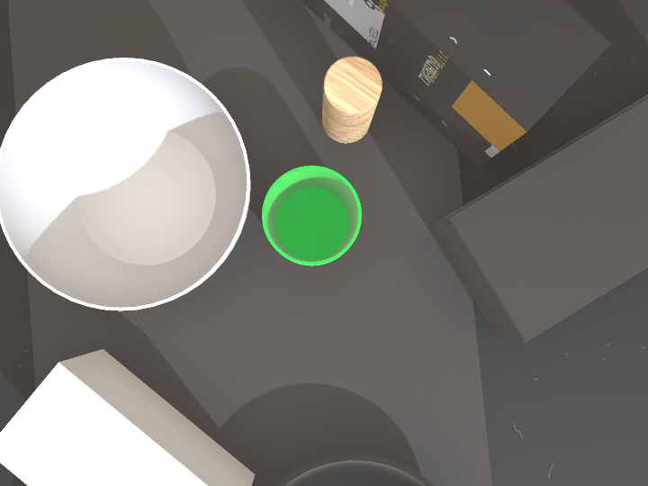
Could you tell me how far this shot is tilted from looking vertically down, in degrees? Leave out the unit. 3
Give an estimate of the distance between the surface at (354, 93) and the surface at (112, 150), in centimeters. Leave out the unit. 15.0
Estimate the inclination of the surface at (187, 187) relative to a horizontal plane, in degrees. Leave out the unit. 0
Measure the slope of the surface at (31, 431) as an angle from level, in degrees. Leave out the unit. 0
